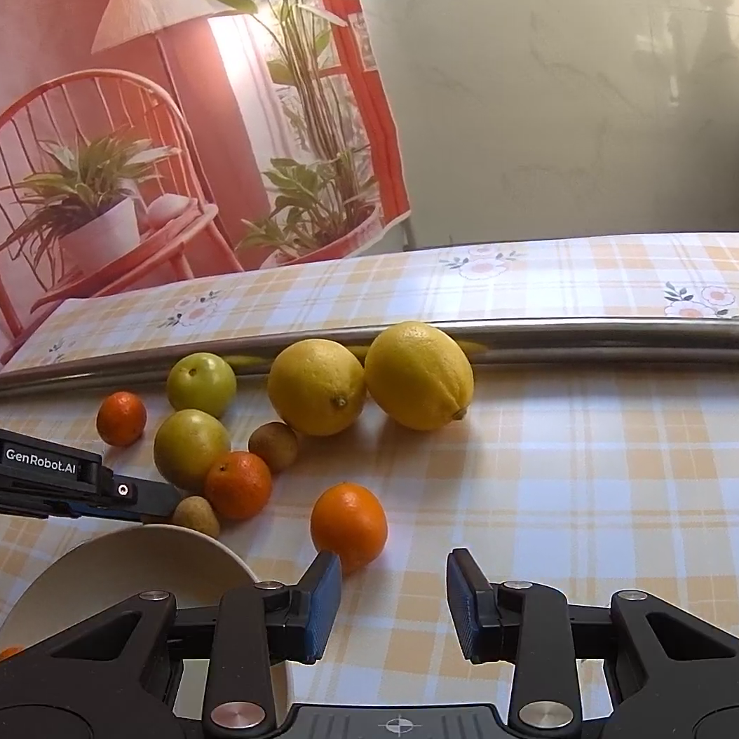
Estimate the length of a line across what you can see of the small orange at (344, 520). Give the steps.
Actual size ~ 3.8 cm
Edge pixels: (318, 497), (380, 552)
Size in the image = sqrt((380 - 318)**2 + (552 - 497)**2) = 83 px
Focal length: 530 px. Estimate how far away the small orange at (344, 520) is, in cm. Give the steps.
Depth = focal length * actual size / size in the image = 530 * 3.8 / 83 = 24.3 cm
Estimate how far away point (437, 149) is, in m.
1.202
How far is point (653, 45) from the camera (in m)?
0.887
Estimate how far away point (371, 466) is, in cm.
29.0
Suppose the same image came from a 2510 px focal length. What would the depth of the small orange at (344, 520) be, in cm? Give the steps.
Depth = focal length * actual size / size in the image = 2510 * 3.8 / 83 = 114.9 cm
